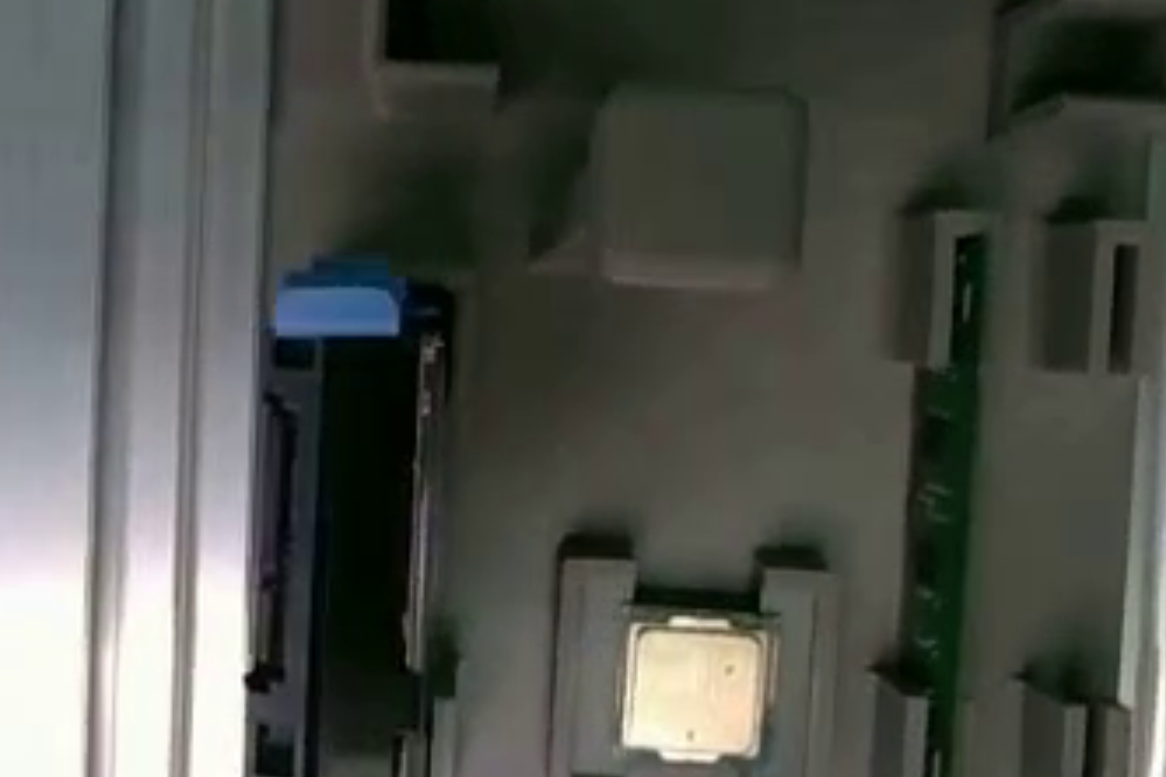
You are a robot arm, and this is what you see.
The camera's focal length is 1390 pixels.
(1) Can you estimate how wide the small chip at x=695, y=673 actually is?
[a] 1.3 inches
[b] 0.8 inches
[c] 3.2 inches
[d] 2.1 inches
Solution: a
(2) Tell me the distance between the camera and the small chip at x=695, y=673.
[a] 6.9 inches
[b] 12.7 inches
[c] 23.4 inches
[d] 43.2 inches
Solution: b
